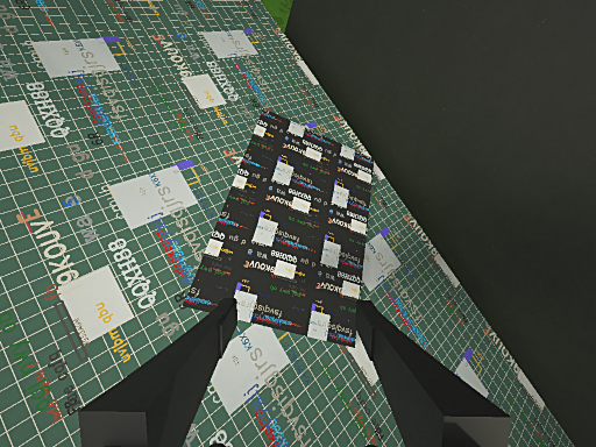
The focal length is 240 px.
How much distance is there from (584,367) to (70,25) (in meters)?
1.123

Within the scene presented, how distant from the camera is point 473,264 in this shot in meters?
0.664

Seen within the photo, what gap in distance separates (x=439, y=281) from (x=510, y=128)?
403mm

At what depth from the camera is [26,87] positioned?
0.720ft

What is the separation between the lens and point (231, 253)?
0.221 metres

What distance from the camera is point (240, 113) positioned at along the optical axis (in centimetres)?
29.2

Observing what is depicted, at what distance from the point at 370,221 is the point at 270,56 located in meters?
0.281

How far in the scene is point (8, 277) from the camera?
0.172 metres

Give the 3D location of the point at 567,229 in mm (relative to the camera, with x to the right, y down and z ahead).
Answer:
(547, 13, 478)

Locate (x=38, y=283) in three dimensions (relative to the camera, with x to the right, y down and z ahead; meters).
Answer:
(-0.194, 0.045, 0.177)

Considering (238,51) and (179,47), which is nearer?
(179,47)

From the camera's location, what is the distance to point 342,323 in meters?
0.234

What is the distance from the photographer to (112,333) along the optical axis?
18.1 centimetres

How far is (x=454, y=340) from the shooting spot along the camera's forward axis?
285mm

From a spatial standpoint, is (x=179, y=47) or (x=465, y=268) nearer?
(x=179, y=47)

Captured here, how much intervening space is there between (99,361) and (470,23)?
0.746m

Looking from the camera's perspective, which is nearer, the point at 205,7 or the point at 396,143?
the point at 205,7
